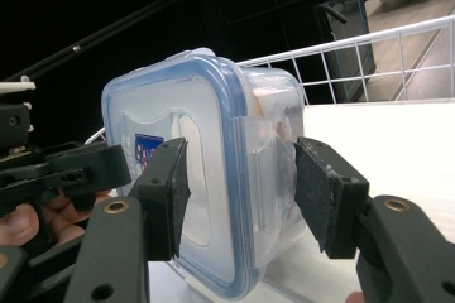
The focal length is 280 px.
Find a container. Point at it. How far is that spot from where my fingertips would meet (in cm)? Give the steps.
Where the fingertips would meet: pixel (247, 172), depth: about 11.2 cm
Container: pixel (211, 102), depth: about 9.5 cm
Forward = object depth - fingertip depth = 9.5 - 11.2 = -1.7 cm
Right of the fingertips: about -1.4 cm
Down from the fingertips: about -2.5 cm
Straight-line distance = sqrt(forward^2 + right^2 + down^2) = sqrt((-1.7)^2 + (-1.4)^2 + (-2.5)^2) = 3.3 cm
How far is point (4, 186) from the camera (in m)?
0.141
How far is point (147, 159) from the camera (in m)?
0.165
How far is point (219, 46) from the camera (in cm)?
144.2
